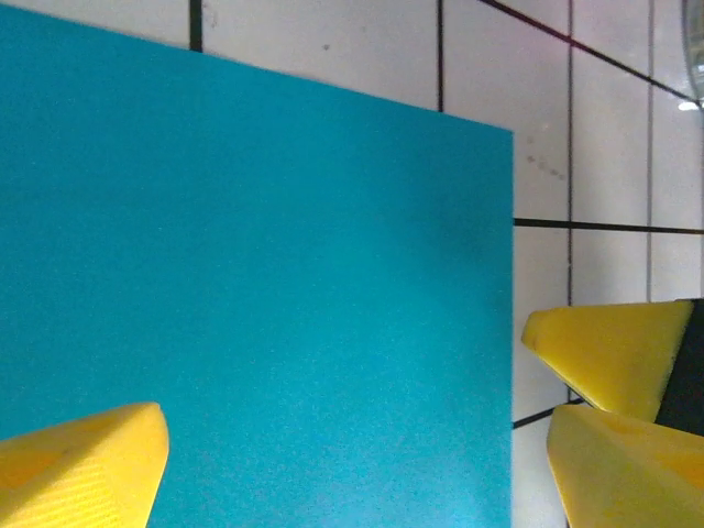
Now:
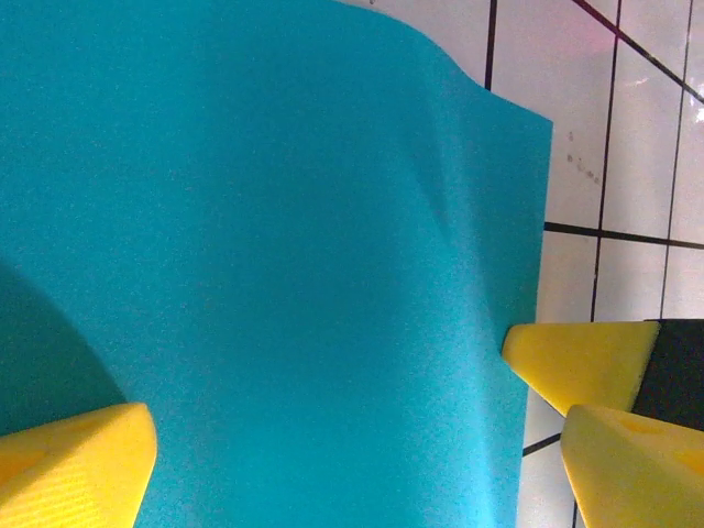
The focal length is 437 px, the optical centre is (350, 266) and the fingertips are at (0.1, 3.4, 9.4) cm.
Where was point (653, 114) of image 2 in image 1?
[619, 112]
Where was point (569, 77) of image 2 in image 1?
[523, 86]
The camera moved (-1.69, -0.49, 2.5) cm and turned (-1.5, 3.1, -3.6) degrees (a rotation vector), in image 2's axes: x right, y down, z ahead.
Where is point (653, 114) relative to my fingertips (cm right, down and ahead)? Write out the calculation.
Match in image 1: (619, 112)
Lens distortion: small
Corrected for the turn = (619, 112) rotated by (1.5, -3.1, 3.6) degrees = (599, 120)
Disparity in x = 599 - 653 = -54 px
Pixels from centre = 599 - 350 = 249 px
Depth = (focal length * move right - pixels from centre * move ahead) / disparity = (437 * (-1.69) - 249 * 2.5) / (-54) = (-738.53 - 622.5) / (-54) = -1361.03 / (-54) = 25.2 cm
Right of the camera ~ 17.8 cm
Down from the camera ~ -8.9 cm
From the fingertips = (right, down, depth) - fingertips = (17.8, -8.9, 25.2) - (0.1, 3.4, 9.4) = (17.7, -12.3, 15.8) cm
If I closed now, would that point be between the fingertips? no
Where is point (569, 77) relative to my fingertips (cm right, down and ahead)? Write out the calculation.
Match in image 1: (523, 86)
Lens distortion: small
Corrected for the turn = (523, 86) rotated by (1.5, -3.1, 3.6) degrees = (509, 87)
Disparity in x = 509 - 569 = -60 px
Pixels from centre = 509 - 350 = 159 px
Depth = (focal length * move right - pixels from centre * move ahead) / disparity = (437 * (-1.69) - 159 * 2.5) / (-60) = (-738.53 - 397.5) / (-60) = -1136.03 / (-60) = 18.9 cm
Right of the camera ~ 9.6 cm
Down from the camera ~ -8.3 cm
From the fingertips = (right, down, depth) - fingertips = (9.6, -8.3, 18.9) - (0.1, 3.4, 9.4) = (9.5, -11.7, 9.5) cm
If I closed now, would that point be between the fingertips? no
